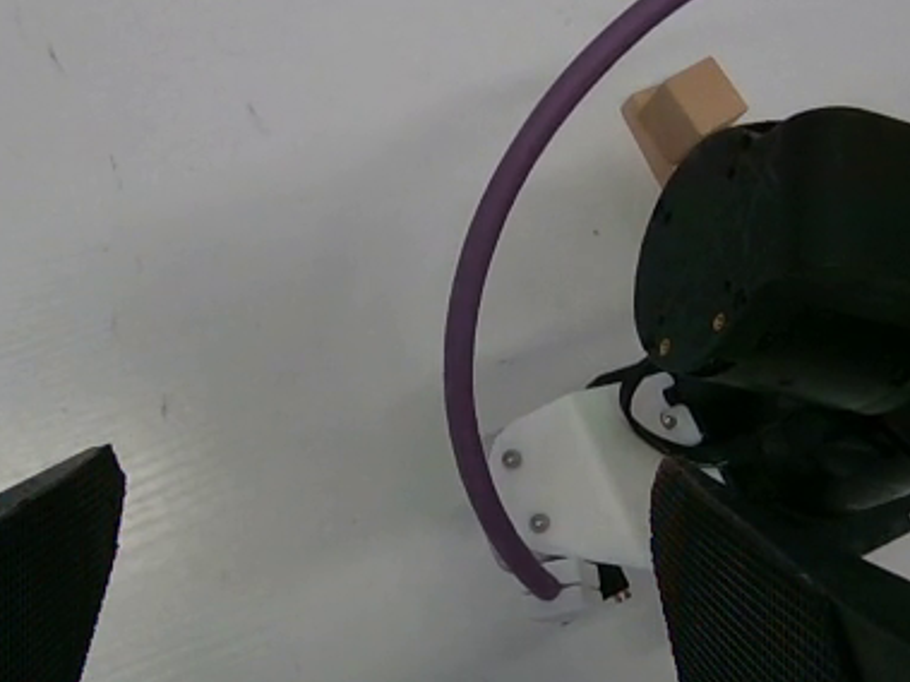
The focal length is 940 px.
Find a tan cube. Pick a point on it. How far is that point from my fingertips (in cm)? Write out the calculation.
Where the fingertips would meet: at (379, 470), depth ≈ 14.9 cm
Tan cube: at (695, 102), depth ≈ 40.7 cm
Forward = object depth - fingertip depth = 40.7 - 14.9 = 25.8 cm
Right of the fingertips ≈ 12.7 cm
Down from the fingertips ≈ -12.9 cm
Total distance = √(forward² + right² + down²) = √(25.8² + 12.7² + (-12.9)²) = 31.5 cm
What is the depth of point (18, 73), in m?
0.391
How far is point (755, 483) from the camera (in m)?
0.273
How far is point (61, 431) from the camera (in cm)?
36.0
